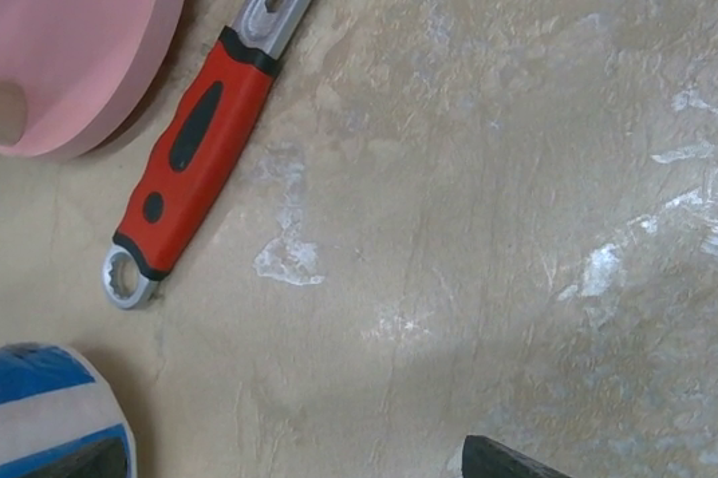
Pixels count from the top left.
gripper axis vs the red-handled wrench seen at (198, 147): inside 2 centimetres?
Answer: Nope.
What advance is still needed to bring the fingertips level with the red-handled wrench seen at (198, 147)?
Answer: Approx. 13.4 centimetres.
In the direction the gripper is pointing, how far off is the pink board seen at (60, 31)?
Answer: About 19.1 centimetres along the axis.
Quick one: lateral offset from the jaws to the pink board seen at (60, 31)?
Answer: From here, 10.2 centimetres to the left.
